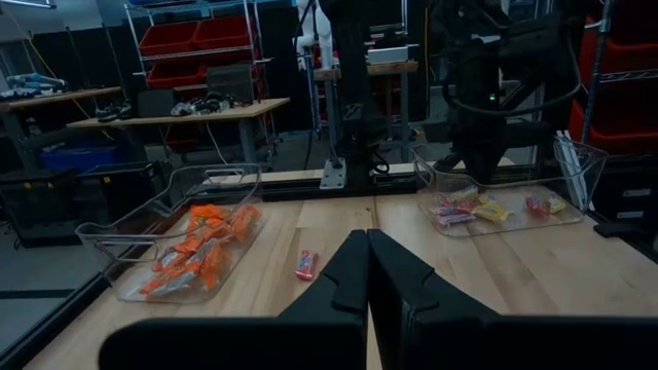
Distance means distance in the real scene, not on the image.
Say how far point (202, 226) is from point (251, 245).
8.4 centimetres
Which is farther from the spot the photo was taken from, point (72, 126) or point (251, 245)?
point (72, 126)
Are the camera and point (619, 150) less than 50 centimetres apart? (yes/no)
no
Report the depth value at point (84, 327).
39.5 centimetres
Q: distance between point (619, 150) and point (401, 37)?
240.5 centimetres
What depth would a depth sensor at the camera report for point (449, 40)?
45.7 centimetres
